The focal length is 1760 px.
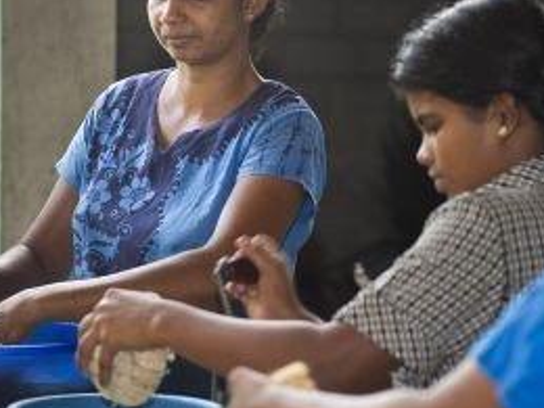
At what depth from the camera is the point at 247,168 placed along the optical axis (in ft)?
10.7

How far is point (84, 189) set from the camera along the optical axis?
359 cm

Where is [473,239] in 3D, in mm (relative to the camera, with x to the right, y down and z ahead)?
(269, 47, 2335)

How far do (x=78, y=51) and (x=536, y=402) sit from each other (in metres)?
4.24

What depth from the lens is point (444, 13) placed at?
249cm

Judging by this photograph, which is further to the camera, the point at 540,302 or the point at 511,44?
the point at 511,44

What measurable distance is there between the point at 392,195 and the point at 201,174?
506cm

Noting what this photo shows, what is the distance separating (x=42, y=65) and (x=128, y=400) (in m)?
3.30

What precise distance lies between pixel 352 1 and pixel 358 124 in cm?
59

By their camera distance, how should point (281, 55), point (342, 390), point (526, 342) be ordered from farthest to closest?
point (281, 55)
point (342, 390)
point (526, 342)

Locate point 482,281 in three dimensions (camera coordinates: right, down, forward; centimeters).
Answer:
(28, 10, 233)

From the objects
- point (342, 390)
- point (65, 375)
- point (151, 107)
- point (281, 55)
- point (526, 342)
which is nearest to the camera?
point (526, 342)

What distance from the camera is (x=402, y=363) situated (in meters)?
2.31

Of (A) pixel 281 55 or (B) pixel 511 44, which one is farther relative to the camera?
(A) pixel 281 55

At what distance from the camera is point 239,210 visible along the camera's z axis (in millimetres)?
3189

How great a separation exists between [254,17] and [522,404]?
189 cm

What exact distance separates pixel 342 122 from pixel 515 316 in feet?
22.0

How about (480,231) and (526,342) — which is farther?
(480,231)

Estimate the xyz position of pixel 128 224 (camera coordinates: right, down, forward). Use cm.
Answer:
(-27, 4, 339)

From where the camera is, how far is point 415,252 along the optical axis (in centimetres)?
236

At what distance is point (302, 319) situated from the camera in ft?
8.45

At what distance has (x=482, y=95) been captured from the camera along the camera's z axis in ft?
7.98

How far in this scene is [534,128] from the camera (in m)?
2.46
